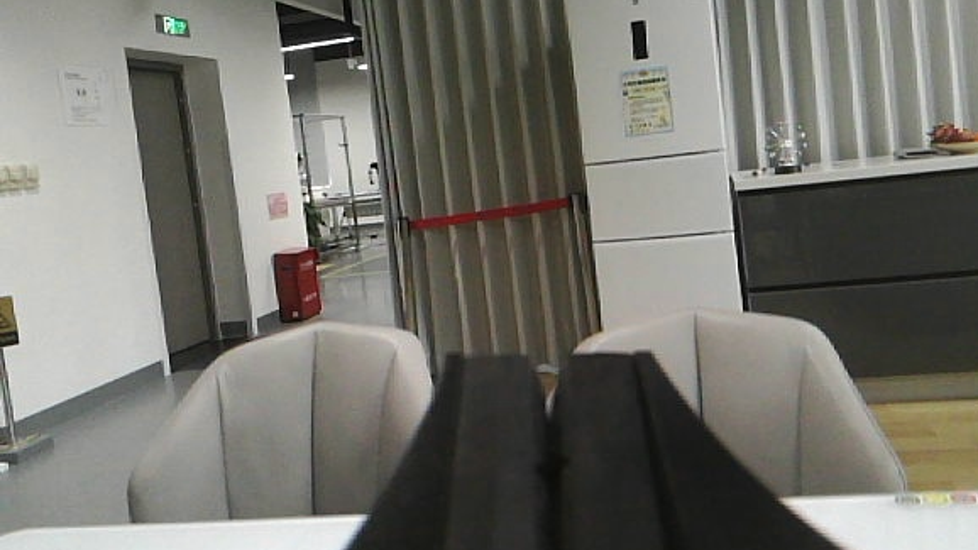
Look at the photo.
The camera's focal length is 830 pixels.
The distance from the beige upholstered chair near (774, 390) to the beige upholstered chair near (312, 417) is 28.3 inches.
